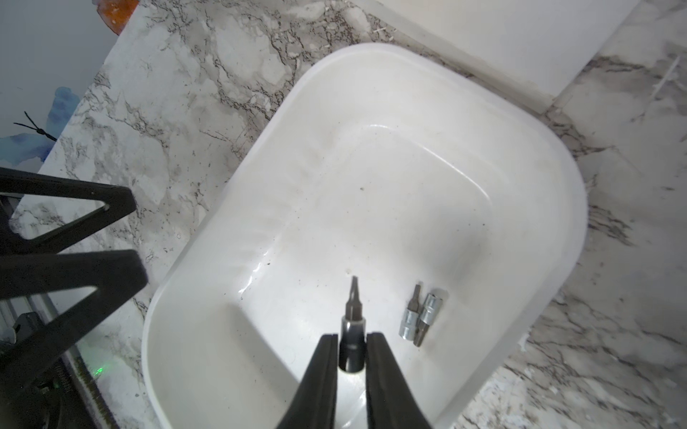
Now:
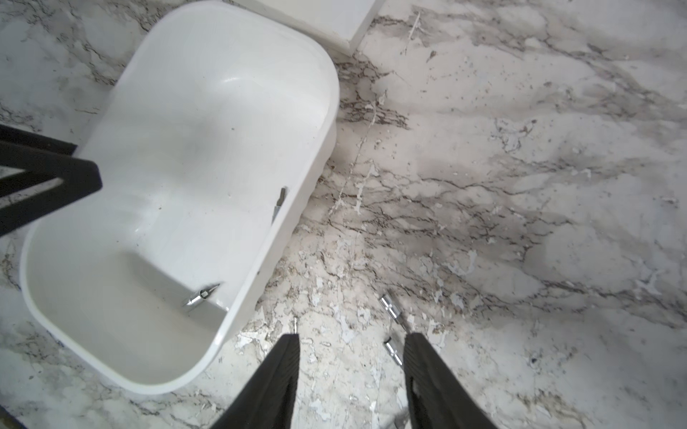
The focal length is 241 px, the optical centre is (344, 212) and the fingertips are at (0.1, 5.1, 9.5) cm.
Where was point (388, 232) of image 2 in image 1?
[569, 394]
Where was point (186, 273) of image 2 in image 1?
[288, 350]
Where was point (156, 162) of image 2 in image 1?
[272, 214]
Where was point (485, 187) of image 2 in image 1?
out of view
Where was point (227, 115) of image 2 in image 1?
[356, 169]
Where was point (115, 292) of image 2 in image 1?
[219, 355]
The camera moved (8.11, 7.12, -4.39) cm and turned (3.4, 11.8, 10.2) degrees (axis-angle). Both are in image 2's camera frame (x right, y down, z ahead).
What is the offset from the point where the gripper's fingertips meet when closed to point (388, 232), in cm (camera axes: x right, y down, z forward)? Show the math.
Match in image 1: (569, 394)
Lens distortion: small
Corrected for the turn = (569, 394) rotated by (-3.4, -11.8, -10.2) degrees = (521, 351)
Disparity in x = 521 - 388 = 133 px
Pixels from centre = 521 - 344 = 177 px
Depth = (focal length · move right - pixels from centre · move ahead) / disparity = (241 · 8.11 - 177 · (-4.39)) / 133 = (1954.51 - (-777.03)) / 133 = 2731.54 / 133 = 20.5 cm
Right of the camera = (x - centre x) · depth / focal length = (388 - 344) · 20.5 / 241 = 3.7 cm
Down from the camera = (y - centre y) · depth / focal length = (232 - 212) · 20.5 / 241 = 1.7 cm
From the fingertips = (right, down, depth) - fingertips = (3.7, 1.7, 20.5) - (0.1, 5.1, 9.5) = (3.6, -3.4, 11.0) cm
Between the fingers? no
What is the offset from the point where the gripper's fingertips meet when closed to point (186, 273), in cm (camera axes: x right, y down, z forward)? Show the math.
Match in image 1: (288, 350)
Lens distortion: small
Corrected for the turn = (288, 350) rotated by (-3.4, -11.8, -10.2) degrees = (259, 393)
Disparity in y = 393 - 273 = 120 px
Pixels from centre = 393 - 212 = 181 px
Depth = (focal length · move down - pixels from centre · move ahead) / disparity = (241 · 7.12 - 181 · (-4.39)) / 120 = (1715.92 - (-794.59)) / 120 = 2510.51 / 120 = 20.9 cm
Right of the camera ≈ -13.8 cm
Down from the camera ≈ 5.0 cm
From the fingertips = (right, down, depth) - fingertips = (-13.8, 5.0, 20.9) - (0.1, 5.1, 9.5) = (-13.9, -0.1, 11.4) cm
Between the fingers? no
